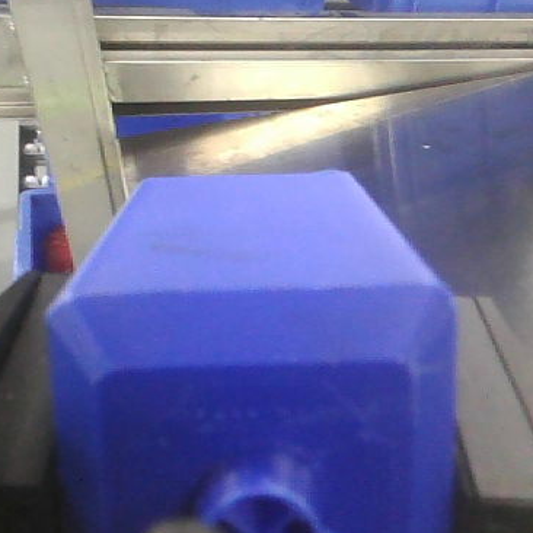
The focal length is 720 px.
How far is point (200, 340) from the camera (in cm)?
6.8
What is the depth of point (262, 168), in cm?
58.7
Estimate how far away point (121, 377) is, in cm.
6.6
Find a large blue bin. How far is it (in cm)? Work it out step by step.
Location: (254, 344)
Endpoints: (53, 366), (453, 366)
Apparent size = 453 − 53 = 400 px
Actual size ≈ 4.0 cm
Distance from the camera = focal length × actual size / apparent size = 720 × 4.0 / 400 = 7.2 cm
